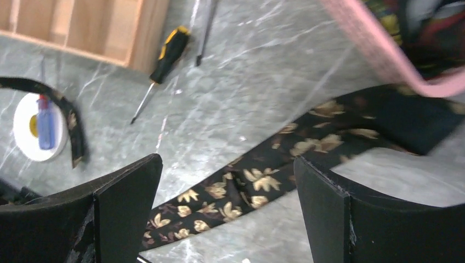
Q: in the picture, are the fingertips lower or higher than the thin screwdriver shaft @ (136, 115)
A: Lower
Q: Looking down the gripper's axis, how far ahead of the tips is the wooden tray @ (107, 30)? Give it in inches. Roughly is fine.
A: 11 in
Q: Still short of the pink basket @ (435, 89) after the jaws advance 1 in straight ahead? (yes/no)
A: Yes
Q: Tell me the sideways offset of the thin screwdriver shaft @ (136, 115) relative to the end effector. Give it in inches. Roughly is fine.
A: 6 in to the left
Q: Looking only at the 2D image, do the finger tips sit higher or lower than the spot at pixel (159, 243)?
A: Higher
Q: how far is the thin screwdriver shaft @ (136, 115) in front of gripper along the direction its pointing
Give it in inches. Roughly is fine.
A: 6 in
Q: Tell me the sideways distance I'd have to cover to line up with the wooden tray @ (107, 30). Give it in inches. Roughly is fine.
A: 8 in to the left
